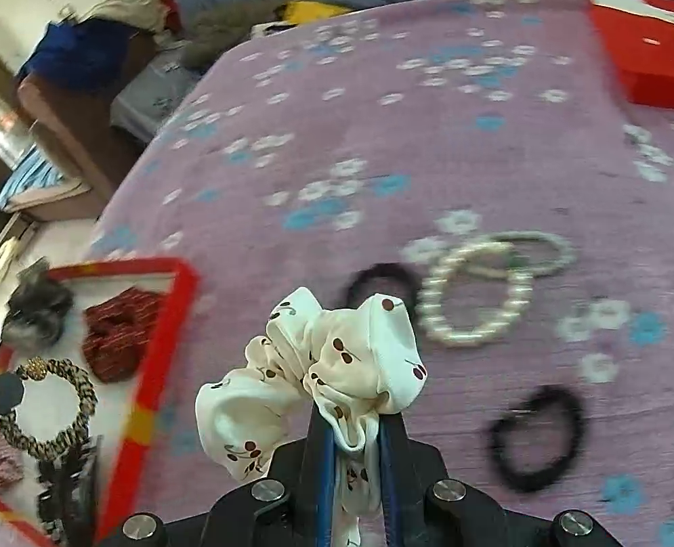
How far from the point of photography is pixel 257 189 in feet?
1.266

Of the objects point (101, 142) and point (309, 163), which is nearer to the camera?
point (309, 163)

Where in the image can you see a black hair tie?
(385, 283)

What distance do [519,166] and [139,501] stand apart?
0.381 metres

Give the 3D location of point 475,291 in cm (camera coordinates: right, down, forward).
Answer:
(8.7, 1.1, 25.1)

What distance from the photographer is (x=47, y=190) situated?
1918 millimetres

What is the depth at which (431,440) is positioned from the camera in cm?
20.9

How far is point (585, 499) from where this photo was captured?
0.160 meters

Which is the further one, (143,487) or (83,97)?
(83,97)

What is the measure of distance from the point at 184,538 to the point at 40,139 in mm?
2061

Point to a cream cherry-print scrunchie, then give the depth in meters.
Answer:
[317,369], 0.116 meters

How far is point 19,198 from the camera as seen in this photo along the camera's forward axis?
2135mm

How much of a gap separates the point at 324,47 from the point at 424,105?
0.789ft

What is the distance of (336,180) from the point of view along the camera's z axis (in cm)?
35.3

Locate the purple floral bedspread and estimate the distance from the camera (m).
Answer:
(425,137), 0.347 m

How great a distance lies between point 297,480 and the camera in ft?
0.268

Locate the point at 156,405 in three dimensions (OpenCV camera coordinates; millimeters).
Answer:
(-137, 98, 282)

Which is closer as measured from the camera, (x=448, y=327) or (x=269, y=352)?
(x=269, y=352)

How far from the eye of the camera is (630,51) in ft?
0.928

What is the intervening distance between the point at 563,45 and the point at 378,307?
17.57 inches
